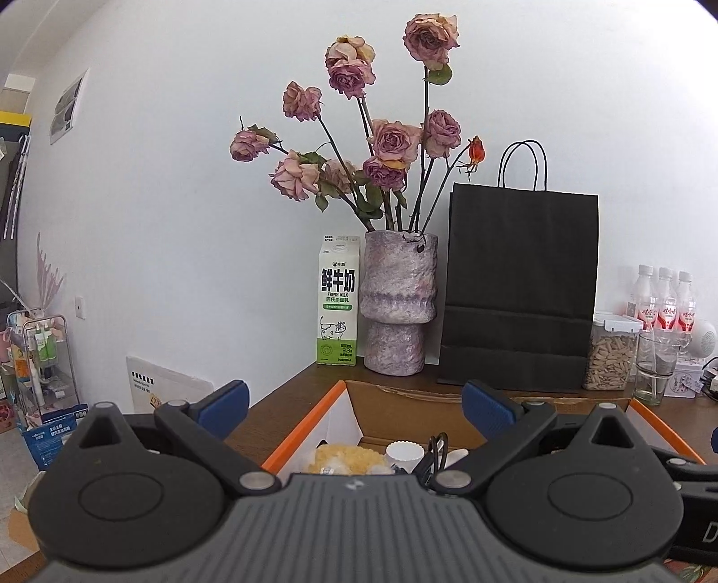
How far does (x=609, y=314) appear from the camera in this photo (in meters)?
0.517

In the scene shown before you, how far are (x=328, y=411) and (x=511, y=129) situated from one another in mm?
606

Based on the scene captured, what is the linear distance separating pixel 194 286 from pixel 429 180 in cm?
63.6

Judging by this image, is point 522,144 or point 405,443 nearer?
point 405,443

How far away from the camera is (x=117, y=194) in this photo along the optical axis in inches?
35.39

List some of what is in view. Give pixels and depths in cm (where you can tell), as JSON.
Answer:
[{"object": "black cable", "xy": [434, 453]}, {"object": "yellow packet", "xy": [348, 457], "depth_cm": 17.1}, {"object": "milk carton", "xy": [337, 300], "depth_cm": 59.5}, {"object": "white bottle", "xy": [404, 451], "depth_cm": 30.4}]

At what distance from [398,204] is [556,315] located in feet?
1.020

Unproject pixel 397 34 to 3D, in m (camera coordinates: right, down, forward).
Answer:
(0.094, -0.602, 0.582)

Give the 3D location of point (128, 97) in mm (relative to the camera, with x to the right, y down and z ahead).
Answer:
(-839, -744, 851)

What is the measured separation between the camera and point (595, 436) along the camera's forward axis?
0.070 m

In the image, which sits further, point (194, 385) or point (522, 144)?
point (194, 385)

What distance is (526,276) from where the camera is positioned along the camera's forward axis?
0.484 metres

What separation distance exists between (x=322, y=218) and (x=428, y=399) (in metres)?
0.478

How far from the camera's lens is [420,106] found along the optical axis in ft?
1.958

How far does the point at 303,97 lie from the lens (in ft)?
1.491

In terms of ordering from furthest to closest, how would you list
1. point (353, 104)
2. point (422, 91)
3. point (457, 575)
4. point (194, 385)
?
point (194, 385), point (353, 104), point (422, 91), point (457, 575)

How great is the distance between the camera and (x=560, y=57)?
0.482 meters

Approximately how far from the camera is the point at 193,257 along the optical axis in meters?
0.810
